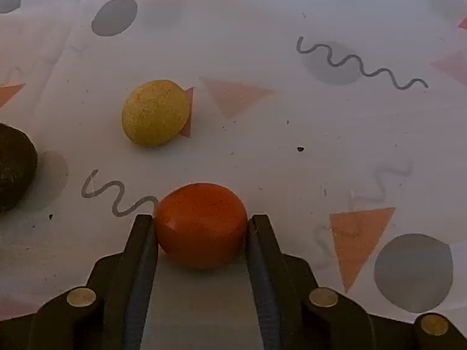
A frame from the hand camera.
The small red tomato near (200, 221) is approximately 2.8 cm in width.
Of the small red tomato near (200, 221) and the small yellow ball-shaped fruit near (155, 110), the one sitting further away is the small yellow ball-shaped fruit.
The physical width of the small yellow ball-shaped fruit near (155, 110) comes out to 2.9 cm.
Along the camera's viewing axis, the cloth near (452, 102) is 14.8 cm out.
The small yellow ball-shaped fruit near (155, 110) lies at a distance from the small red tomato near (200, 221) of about 5.3 cm.
